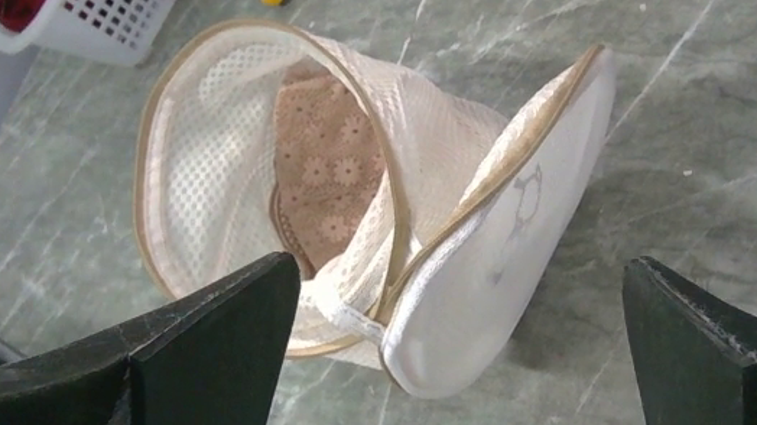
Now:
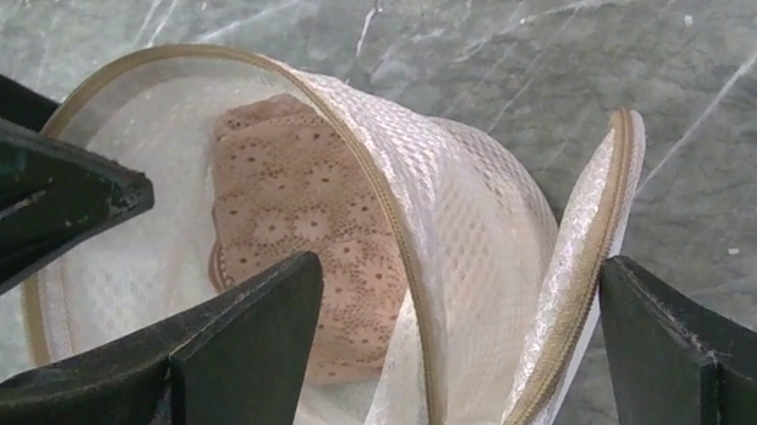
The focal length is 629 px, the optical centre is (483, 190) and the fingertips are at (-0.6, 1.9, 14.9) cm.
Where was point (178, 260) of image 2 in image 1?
[245, 202]
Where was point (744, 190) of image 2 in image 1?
[693, 124]
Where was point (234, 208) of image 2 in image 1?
[288, 153]
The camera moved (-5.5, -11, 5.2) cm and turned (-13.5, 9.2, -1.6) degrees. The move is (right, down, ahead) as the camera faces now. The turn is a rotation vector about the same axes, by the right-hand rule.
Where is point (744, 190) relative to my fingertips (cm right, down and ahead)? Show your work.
Match in image 1: (693, 124)
Lens distortion: small
Without the rotation = (693, 124) rotated by (13.5, -9.2, 1.6) degrees = (597, -22)
Disparity in y = -22 - 190 = -212 px
Pixels from centre = -22 - 190 = -212 px
Depth = (focal length * move down - pixels from centre * move ahead) / disparity = (629 * (-11) - (-212) * 5.2) / (-212) = (-6919 - (-1102.4)) / (-212) = -5816.6 / (-212) = 27.4 cm
Right of the camera = (x - centre x) * depth / focal length = (744 - 483) * 27.4 / 629 = 11.4 cm
Down from the camera = (y - centre y) * depth / focal length = (190 - 190) * 27.4 / 629 = 0.0 cm
Offset = (right, down, depth) - fingertips = (11.4, 0.0, 27.4) - (-0.6, 1.9, 14.9) = (12.0, -1.9, 12.5) cm
Would the fingertips close on that exact spot? no
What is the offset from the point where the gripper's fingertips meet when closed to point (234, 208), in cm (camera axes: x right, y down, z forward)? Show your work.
Match in image 1: (288, 153)
Lens distortion: small
Without the rotation = (288, 153) rotated by (13.5, -9.2, 1.6) degrees = (161, -17)
Disparity in y = -17 - 208 = -225 px
Pixels from centre = -17 - 190 = -207 px
Depth = (focal length * move down - pixels from centre * move ahead) / disparity = (629 * (-11) - (-207) * 5.2) / (-225) = (-6919 - (-1076.4)) / (-225) = -5842.6 / (-225) = 26.0 cm
Right of the camera = (x - centre x) * depth / focal length = (234 - 483) * 26.0 / 629 = -10.3 cm
Down from the camera = (y - centre y) * depth / focal length = (208 - 190) * 26.0 / 629 = 0.7 cm
Offset = (right, down, depth) - fingertips = (-10.3, 0.7, 26.0) - (-0.6, 1.9, 14.9) = (-9.7, -1.2, 11.1) cm
Would the fingertips close on that exact spot? no
